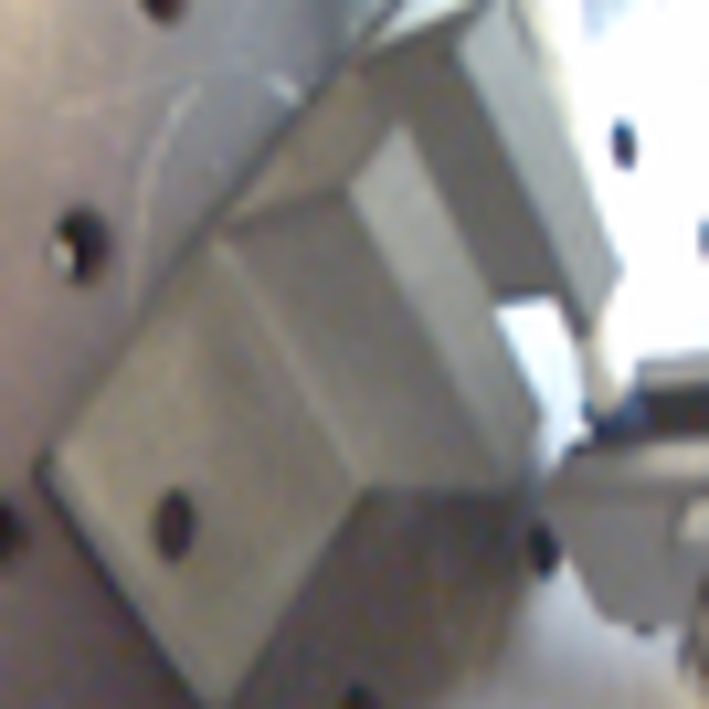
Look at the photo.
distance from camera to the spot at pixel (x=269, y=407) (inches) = 4.9
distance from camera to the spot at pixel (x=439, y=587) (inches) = 5.6
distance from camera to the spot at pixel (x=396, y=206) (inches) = 4.1
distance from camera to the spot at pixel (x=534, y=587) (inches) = 6.0
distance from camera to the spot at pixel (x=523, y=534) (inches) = 5.9
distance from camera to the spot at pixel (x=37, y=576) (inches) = 4.3
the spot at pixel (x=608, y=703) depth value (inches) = 6.3
